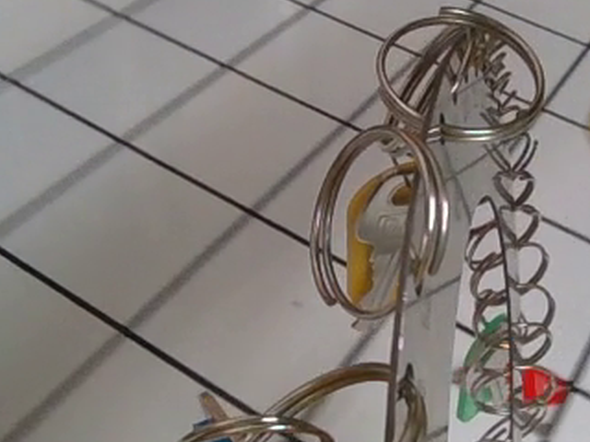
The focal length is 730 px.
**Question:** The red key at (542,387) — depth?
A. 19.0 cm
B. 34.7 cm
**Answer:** B.

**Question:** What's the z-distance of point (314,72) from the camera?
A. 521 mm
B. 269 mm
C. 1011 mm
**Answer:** A.

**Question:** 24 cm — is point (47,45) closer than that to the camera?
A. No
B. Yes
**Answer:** A.

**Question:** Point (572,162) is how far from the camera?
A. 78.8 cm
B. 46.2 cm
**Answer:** B.

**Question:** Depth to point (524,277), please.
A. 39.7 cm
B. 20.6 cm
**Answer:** A.

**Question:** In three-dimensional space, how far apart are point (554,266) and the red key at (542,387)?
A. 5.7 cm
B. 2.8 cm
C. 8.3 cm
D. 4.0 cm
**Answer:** C.

